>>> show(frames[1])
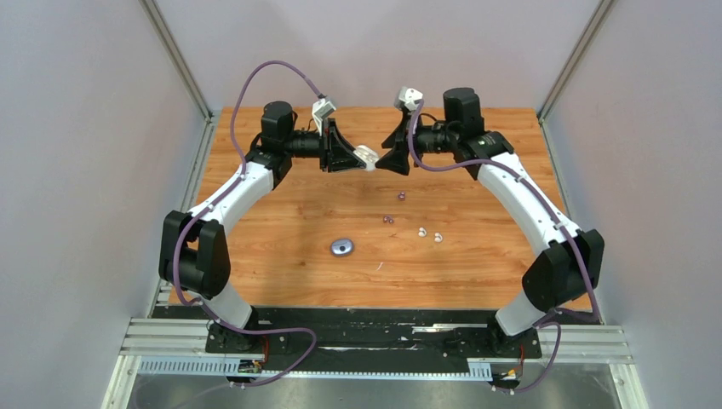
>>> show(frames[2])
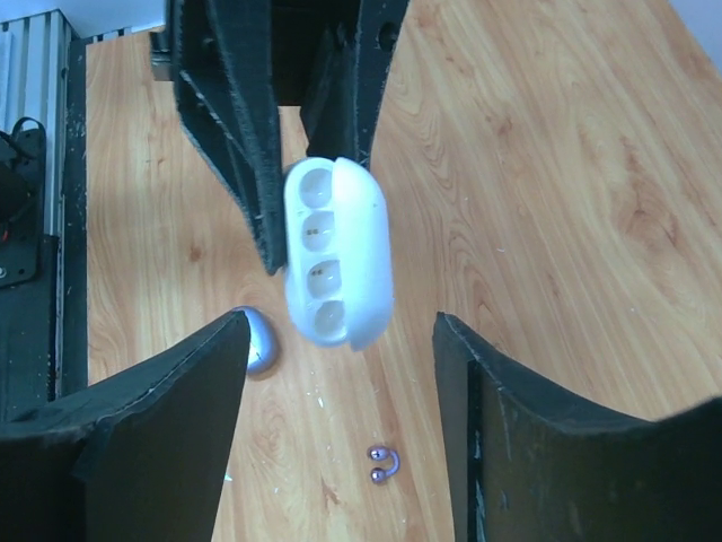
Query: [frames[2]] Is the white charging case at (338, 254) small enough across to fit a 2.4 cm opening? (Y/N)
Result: N
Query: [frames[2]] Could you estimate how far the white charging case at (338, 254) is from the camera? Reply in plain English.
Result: Roughly 16.3 cm from the viewpoint.
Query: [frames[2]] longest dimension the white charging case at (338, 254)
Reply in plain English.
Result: Approximately 6.3 cm.
